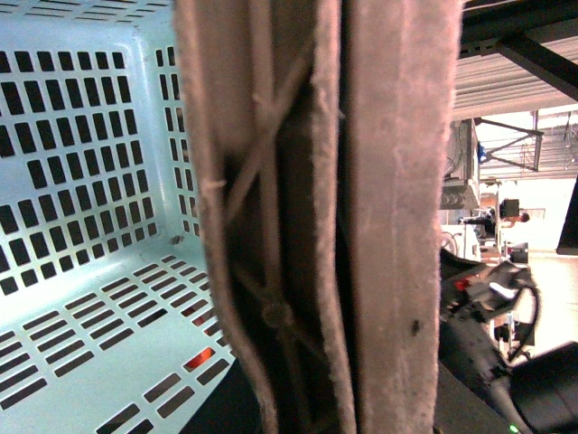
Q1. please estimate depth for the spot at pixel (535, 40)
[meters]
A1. Around 0.596 meters.

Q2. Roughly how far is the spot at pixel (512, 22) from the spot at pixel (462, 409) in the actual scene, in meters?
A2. Around 0.734 meters.

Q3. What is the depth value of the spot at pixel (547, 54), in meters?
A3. Around 0.566 meters.

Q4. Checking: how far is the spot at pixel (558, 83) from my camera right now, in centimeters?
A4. Around 55.0 centimeters.

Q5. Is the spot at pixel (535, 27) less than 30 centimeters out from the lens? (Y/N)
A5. N.

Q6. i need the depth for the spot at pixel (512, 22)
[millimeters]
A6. Around 596 millimeters.

